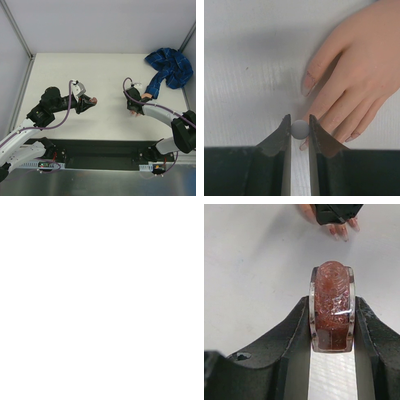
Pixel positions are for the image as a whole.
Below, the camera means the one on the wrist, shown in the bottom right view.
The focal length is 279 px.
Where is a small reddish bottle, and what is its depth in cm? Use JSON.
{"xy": [332, 299], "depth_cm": 12.7}
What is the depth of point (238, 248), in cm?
47.0
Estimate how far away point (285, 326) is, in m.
0.102
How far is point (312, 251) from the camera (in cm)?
47.8
